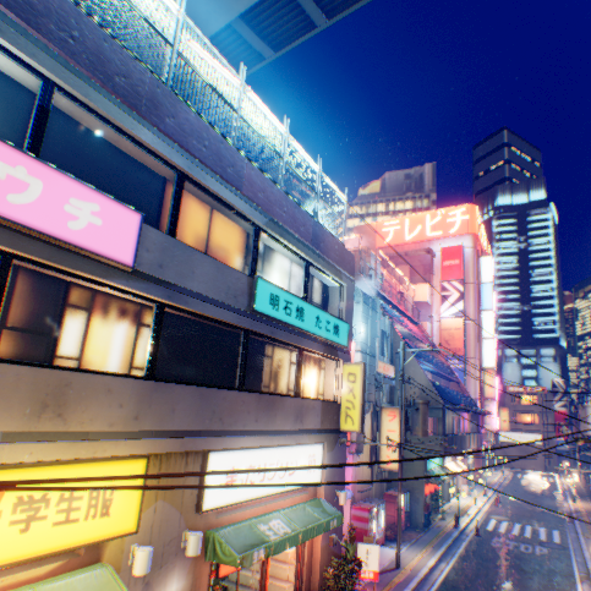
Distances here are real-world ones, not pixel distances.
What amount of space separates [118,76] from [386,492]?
22.3 m

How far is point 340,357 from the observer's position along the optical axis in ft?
47.9

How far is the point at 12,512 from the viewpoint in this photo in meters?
5.76

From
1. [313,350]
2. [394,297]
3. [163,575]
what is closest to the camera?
[163,575]

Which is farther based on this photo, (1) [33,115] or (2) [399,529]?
(2) [399,529]

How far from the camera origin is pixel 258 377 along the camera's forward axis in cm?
1151

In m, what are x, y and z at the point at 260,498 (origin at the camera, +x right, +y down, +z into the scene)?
(-0.98, 5.82, 10.81)

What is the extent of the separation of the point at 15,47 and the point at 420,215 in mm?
49933

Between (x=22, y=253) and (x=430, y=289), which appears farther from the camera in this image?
(x=430, y=289)

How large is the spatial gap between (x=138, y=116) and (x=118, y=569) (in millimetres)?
8558

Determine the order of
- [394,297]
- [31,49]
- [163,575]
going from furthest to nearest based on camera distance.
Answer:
[394,297] → [163,575] → [31,49]

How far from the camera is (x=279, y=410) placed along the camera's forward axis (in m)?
11.1

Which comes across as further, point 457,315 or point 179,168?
point 457,315

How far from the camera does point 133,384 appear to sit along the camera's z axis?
24.4ft

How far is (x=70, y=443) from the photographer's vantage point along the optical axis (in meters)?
6.40

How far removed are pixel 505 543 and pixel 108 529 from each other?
22437 mm

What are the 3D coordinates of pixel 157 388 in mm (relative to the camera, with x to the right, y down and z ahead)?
(-2697, 1876, 7841)

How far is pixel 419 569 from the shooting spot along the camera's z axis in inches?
615

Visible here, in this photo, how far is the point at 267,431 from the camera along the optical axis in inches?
415

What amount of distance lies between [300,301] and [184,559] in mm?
7385

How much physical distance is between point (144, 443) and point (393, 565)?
1427 centimetres

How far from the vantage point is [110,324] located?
789cm

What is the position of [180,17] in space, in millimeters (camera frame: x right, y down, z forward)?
(-2525, -6179, 9597)
